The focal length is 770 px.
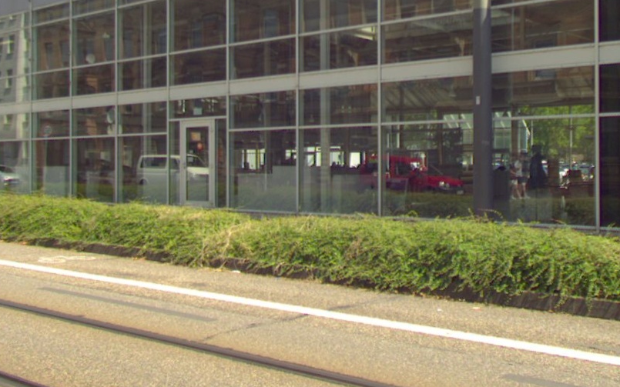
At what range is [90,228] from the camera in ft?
44.2

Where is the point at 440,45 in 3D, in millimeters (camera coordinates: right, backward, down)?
(5189, -30325, -5745)

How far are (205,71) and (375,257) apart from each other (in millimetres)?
27198

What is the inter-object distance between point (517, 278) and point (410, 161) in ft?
88.1

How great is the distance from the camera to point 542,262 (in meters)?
8.20

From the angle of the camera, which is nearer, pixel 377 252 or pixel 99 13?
pixel 377 252

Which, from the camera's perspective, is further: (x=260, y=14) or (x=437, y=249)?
(x=260, y=14)

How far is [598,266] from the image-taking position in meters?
7.88

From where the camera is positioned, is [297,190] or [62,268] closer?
[62,268]

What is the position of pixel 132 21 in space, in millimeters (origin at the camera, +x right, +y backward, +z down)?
(-6307, -26935, -5948)

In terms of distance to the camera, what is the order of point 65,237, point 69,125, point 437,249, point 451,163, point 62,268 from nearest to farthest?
point 437,249
point 62,268
point 65,237
point 69,125
point 451,163

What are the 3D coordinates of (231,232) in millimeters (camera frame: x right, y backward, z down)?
(-1206, -11817, 580)

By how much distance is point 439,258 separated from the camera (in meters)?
8.89

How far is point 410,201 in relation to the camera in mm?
20076

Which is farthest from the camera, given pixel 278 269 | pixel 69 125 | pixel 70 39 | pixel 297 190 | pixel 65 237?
pixel 70 39

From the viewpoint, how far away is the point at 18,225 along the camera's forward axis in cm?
1478

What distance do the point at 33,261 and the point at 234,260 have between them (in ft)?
11.8

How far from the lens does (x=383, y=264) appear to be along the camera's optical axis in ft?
30.7

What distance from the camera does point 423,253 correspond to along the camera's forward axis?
910 cm

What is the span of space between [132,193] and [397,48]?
12.5 meters

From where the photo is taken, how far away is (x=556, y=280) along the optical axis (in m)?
8.02

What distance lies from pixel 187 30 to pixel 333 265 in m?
18.1

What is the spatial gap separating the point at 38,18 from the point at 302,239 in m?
18.3
